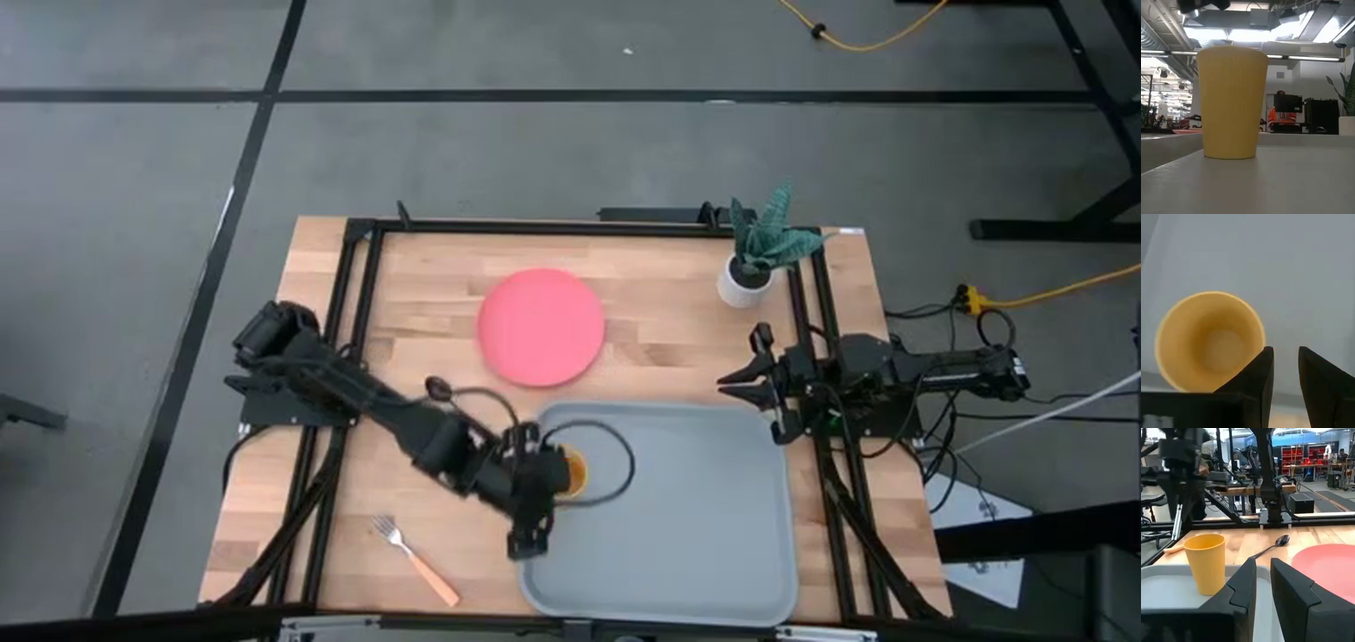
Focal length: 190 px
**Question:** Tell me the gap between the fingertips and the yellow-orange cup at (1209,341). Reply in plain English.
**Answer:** About 0.144 m straight-line.

